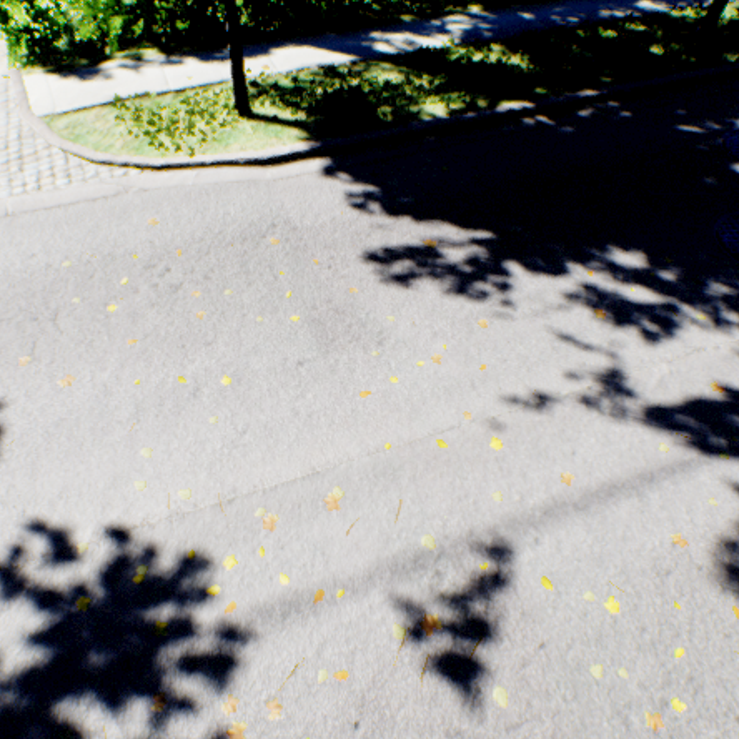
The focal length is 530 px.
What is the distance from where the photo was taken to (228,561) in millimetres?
3815

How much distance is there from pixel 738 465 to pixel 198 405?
4583 mm

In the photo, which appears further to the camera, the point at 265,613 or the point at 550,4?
the point at 550,4

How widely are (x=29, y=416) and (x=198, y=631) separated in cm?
243

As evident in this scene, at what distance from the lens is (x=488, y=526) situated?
4.19 metres

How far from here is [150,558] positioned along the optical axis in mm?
3767

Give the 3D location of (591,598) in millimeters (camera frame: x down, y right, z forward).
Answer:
(1642, 1566, 3942)

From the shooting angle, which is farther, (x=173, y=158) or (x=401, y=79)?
(x=401, y=79)

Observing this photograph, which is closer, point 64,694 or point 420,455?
point 64,694

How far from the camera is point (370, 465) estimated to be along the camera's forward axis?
4.42 m

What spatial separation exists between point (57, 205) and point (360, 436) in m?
4.71

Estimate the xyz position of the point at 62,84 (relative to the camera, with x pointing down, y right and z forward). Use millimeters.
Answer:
(-4280, -4624, 7687)

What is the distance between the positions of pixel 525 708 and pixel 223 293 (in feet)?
14.3

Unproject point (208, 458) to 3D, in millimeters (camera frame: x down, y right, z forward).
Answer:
(746, -1349, 4305)

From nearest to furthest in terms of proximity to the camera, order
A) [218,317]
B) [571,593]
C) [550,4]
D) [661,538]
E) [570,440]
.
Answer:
[571,593] < [661,538] < [570,440] < [218,317] < [550,4]

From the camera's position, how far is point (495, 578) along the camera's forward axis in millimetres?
3964

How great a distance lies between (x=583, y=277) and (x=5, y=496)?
5917mm

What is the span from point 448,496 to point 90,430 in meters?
3.06

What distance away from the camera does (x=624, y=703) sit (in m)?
3.56

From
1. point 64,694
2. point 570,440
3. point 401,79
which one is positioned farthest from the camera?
point 401,79

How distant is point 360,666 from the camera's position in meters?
3.51

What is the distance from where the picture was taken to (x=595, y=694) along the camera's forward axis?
357cm

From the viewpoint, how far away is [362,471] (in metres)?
4.37
